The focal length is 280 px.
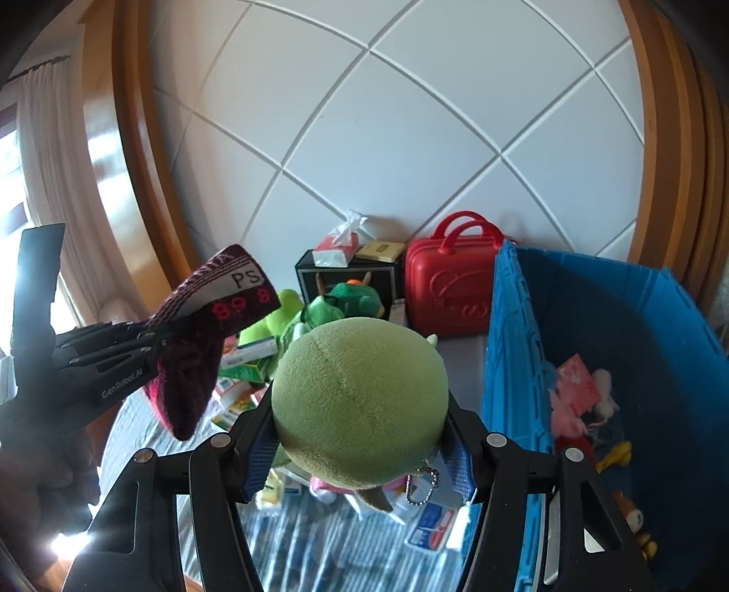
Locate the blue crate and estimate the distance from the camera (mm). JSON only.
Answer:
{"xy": [510, 364], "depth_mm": 260}

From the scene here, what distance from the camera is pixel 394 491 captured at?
0.376 metres

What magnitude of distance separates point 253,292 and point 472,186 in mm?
619

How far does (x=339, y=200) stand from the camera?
29.28 inches

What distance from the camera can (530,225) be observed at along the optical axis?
0.636 metres

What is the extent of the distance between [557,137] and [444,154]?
0.315 meters

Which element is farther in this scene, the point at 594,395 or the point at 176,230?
the point at 176,230

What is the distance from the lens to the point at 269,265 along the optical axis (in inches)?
37.25

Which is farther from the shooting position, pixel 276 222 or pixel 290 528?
pixel 276 222

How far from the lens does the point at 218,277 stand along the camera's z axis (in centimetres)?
22.4

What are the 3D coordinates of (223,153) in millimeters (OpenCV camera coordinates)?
(-433, -503, 717)

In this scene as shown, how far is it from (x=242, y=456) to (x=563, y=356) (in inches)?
25.48

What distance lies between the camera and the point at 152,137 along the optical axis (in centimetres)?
62.0

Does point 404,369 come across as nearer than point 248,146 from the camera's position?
Yes

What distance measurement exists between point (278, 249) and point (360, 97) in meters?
0.544

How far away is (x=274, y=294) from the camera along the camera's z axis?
0.906 ft

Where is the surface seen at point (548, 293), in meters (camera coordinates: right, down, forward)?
(0.365, -0.034, 0.451)

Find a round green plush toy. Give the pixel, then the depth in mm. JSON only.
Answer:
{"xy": [360, 405], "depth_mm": 82}

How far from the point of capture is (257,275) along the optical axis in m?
0.262
